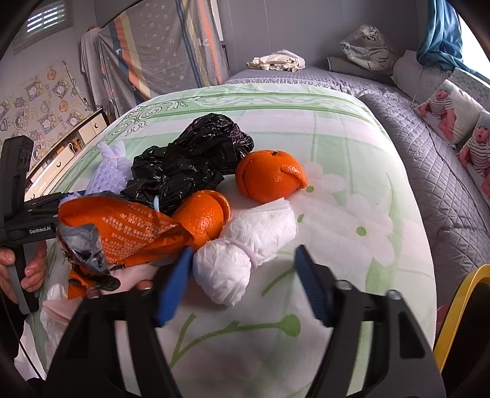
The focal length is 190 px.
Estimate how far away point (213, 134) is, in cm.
20.0
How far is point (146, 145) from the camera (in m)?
0.29
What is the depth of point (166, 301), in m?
0.07
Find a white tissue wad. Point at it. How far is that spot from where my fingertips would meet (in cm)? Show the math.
Where the fingertips would meet: pixel (246, 250), depth ≈ 12.9 cm
White tissue wad: pixel (222, 268), depth ≈ 9.7 cm
Forward = object depth − fingertip depth = 9.7 − 12.9 = -3.2 cm
Right of the fingertips ≈ -1.4 cm
Down from the fingertips ≈ 0.2 cm
Total distance = √(forward² + right² + down²) = √((-3.2)² + (-1.4)² + 0.2²) = 3.5 cm
